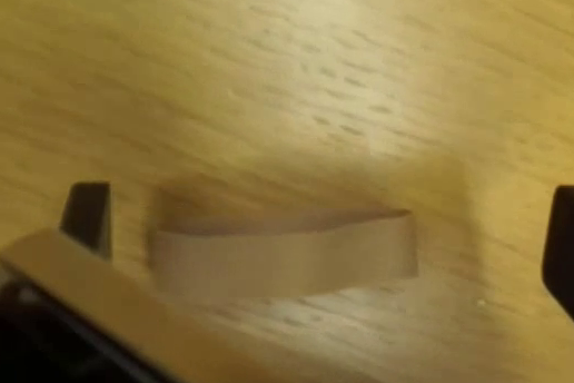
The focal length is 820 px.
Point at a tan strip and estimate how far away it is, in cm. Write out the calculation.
Location: (320, 252)
Edges: (150, 264), (415, 247)
Size in pixels = √((415 − 150)² + (264 − 247)²) = 266 px
Physical size ≈ 5.5 cm
Depth = focal length × physical size ÷ size in pixels = 820 × 5.5 ÷ 266 = 17.0 cm
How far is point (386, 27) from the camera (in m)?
0.181
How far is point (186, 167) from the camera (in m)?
0.177
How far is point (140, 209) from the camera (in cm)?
17.6
